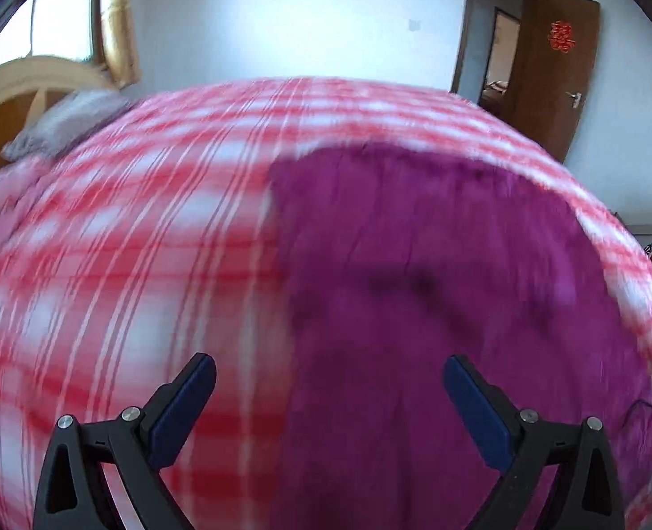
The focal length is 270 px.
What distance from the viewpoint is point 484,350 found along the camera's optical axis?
17.6cm

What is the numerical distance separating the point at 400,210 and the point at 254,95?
0.76 metres

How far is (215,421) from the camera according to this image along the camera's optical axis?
0.15 m

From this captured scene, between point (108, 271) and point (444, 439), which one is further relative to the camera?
point (108, 271)

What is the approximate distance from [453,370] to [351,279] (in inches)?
5.06

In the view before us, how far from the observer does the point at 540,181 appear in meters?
0.46

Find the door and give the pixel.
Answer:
(553, 72)

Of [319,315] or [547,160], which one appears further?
[547,160]

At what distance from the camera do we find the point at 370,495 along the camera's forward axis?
0.12m

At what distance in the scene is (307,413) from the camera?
15.1cm

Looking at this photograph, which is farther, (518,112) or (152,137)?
(518,112)

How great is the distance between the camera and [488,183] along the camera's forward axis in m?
0.35

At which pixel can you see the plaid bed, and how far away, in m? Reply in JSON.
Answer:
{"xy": [103, 281], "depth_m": 0.222}

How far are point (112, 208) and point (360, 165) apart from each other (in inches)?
14.53

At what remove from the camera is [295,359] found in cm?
17.6

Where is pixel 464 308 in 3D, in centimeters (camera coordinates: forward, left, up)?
(19.8, -11.1, -3.4)

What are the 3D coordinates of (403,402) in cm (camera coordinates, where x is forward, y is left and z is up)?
(15.4, -4.9, -8.8)

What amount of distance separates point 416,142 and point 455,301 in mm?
404

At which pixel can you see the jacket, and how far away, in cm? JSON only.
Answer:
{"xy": [437, 281], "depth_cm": 21.6}

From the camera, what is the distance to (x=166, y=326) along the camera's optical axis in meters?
0.20
